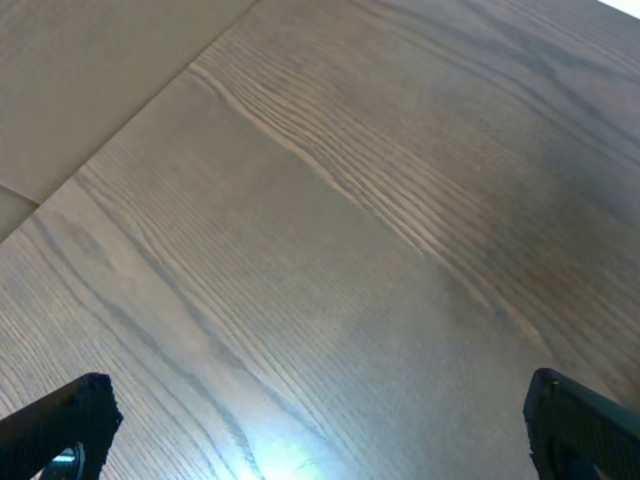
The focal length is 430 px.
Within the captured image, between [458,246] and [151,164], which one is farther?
[151,164]

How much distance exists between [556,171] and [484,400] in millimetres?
229

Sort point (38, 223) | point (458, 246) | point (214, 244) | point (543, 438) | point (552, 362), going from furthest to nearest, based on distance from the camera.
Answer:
point (38, 223)
point (214, 244)
point (458, 246)
point (552, 362)
point (543, 438)

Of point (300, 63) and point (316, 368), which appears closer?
point (316, 368)

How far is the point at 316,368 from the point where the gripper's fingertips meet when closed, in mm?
315

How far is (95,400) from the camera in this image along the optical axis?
0.295 feet

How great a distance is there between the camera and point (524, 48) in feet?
1.556

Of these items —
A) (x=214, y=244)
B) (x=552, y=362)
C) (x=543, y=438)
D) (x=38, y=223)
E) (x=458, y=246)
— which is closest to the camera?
(x=543, y=438)

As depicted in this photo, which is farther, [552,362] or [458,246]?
[458,246]

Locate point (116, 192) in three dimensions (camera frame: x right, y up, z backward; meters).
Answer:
(-0.236, 0.055, -0.495)

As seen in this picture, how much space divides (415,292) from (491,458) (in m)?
0.149

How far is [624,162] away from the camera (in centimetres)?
41.7

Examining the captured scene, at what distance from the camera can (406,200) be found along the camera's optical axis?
1.438ft

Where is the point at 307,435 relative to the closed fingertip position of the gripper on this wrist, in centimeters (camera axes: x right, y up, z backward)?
(-0.8, -13.9, -28.6)

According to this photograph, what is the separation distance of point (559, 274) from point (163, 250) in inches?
15.40

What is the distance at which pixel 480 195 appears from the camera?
42.8 centimetres

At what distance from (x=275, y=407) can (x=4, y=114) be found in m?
0.394

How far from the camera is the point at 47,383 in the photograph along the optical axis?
435 mm

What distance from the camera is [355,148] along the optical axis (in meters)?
0.466

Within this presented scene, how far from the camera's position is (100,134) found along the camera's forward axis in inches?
20.35

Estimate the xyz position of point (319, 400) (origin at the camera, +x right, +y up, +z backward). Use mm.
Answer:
(-1, -145, -389)

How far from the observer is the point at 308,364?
1.315 feet

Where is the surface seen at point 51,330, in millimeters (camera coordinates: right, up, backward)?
(-287, -96, -452)

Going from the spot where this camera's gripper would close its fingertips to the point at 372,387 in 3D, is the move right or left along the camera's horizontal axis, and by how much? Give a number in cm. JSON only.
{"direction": "right", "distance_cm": 5.0}

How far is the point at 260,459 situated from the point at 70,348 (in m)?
0.232

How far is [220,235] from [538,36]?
408 mm

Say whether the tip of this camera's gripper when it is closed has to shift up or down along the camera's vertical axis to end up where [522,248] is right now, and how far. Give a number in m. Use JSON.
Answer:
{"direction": "up", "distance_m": 0.026}
